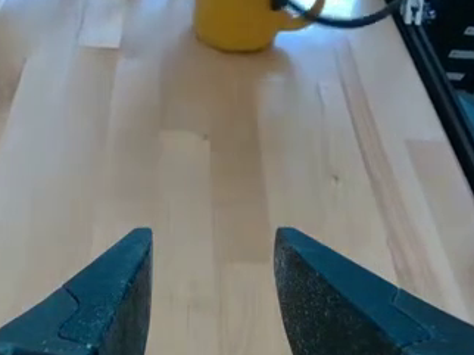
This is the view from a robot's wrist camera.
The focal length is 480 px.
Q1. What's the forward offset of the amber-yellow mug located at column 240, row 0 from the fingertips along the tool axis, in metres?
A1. about 0.409 m

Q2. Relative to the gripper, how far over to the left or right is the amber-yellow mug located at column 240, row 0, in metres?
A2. right 0.062 m

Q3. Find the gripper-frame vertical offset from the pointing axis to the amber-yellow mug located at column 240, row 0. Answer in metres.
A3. up 0.045 m

